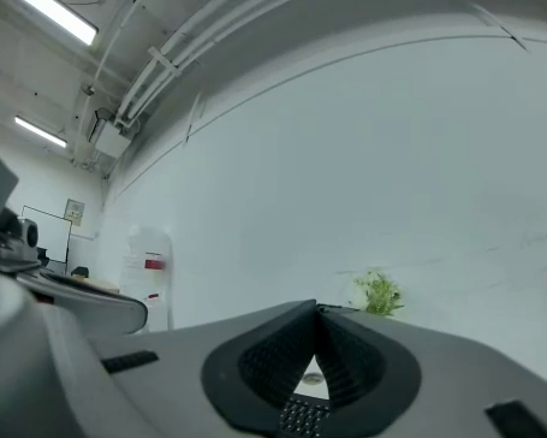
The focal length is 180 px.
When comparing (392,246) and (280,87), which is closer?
(392,246)

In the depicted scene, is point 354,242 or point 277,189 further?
point 277,189

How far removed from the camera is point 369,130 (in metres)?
0.750

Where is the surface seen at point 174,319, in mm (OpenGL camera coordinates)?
(-763, -740, -1250)

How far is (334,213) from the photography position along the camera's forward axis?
29.13 inches

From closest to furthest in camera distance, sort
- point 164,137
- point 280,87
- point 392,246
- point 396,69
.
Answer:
1. point 392,246
2. point 396,69
3. point 280,87
4. point 164,137

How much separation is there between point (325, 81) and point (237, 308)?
1.485 meters

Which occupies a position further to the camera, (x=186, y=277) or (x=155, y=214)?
(x=155, y=214)

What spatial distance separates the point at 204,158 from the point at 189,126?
748 mm

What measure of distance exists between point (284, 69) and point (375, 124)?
42.10 inches

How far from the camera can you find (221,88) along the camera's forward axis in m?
1.780

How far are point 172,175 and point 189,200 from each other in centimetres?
57.6

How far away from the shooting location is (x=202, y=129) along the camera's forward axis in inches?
66.22

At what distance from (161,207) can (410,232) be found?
6.622ft

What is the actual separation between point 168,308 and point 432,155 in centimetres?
193.3

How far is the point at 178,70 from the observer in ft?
5.808

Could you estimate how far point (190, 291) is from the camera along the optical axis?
117.6 cm

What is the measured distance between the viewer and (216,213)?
1.177 metres

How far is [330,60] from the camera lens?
104.8 cm

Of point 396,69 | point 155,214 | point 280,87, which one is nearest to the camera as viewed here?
point 396,69

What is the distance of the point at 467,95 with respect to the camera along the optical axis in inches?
18.94

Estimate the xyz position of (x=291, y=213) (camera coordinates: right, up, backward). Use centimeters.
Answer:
(8.4, 2.5, -86.0)

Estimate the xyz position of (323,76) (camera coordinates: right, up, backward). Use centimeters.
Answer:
(30.6, 100.0, -103.0)
